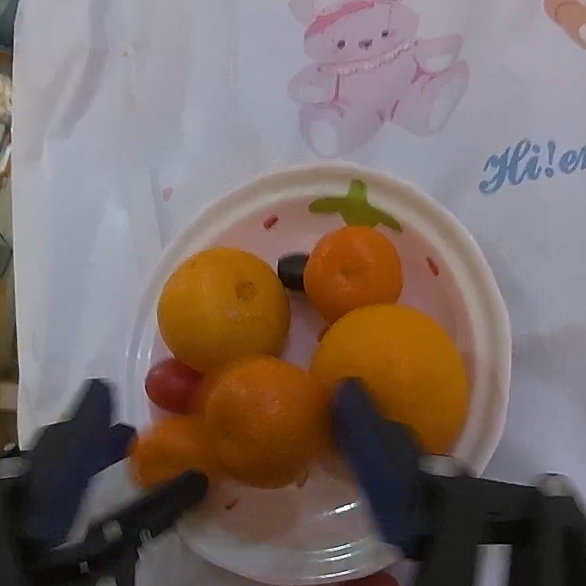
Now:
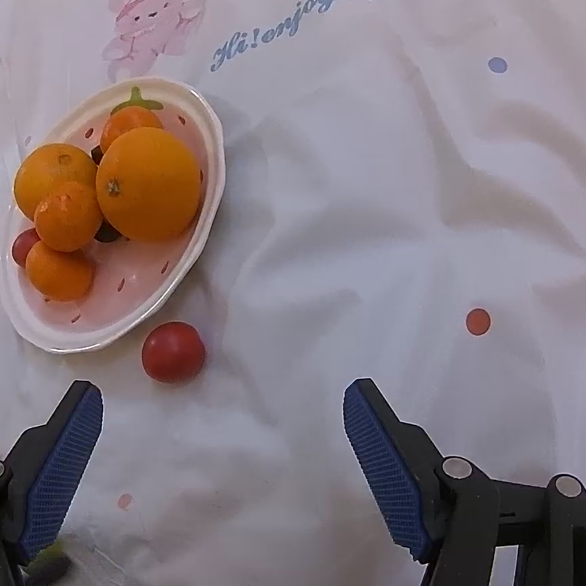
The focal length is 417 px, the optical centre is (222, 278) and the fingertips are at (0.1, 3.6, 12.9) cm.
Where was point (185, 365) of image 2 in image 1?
out of view
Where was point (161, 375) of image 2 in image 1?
out of view
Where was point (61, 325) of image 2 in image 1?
[210, 508]
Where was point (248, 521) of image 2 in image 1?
out of view
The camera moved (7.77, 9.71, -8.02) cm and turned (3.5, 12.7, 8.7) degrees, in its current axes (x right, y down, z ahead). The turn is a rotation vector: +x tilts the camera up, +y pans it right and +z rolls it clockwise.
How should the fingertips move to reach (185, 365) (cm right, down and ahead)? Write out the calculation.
Match in image 1: out of view, so can't triangulate
Depth ~ 20.3 cm
Right of the camera = (x - centre x) * depth / focal length = (185 - 222) * 20.3 / 417 = -1.8 cm
Down from the camera = (y - centre y) * depth / focal length = (365 - 278) * 20.3 / 417 = 4.2 cm
Offset = (right, down, depth) - fingertips = (-1.8, 4.2, 20.3) - (0.1, 3.6, 12.9) = (-1.9, 0.6, 7.4) cm
Would the fingertips close on that exact spot? no
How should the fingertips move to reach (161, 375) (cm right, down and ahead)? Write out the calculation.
Match in image 1: out of view, so can't triangulate
Depth ~ 20.5 cm
Right of the camera ~ -3.1 cm
Down from the camera ~ 4.9 cm
Offset = (right, down, depth) - fingertips = (-3.1, 4.9, 20.5) - (0.1, 3.6, 12.9) = (-3.2, 1.3, 7.6) cm
Would the fingertips close on that exact spot? no
